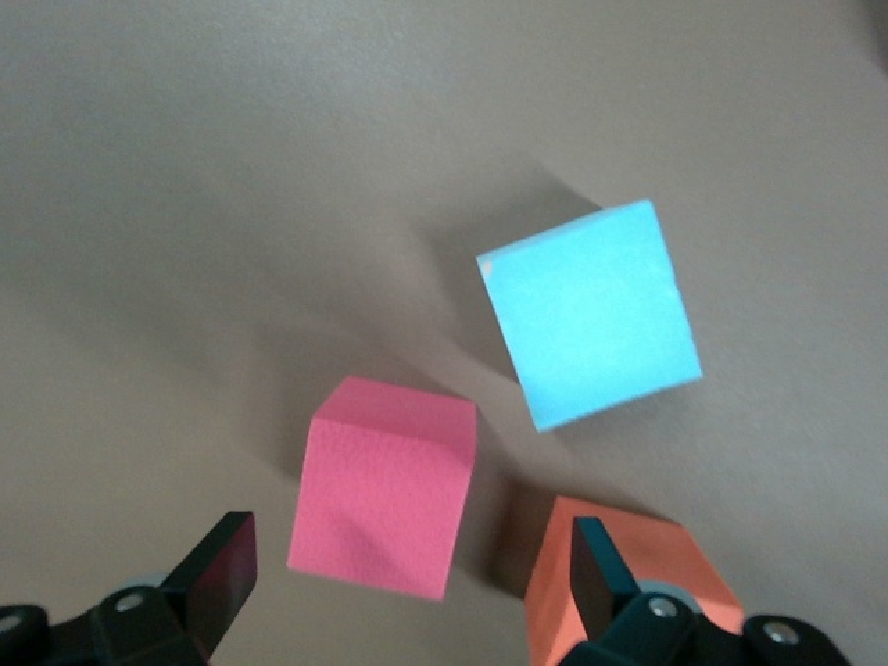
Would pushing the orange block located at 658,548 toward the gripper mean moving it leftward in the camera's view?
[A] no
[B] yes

[B] yes

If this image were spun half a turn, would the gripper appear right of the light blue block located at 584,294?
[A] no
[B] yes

[B] yes

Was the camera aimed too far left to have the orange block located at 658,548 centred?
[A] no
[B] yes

[B] yes

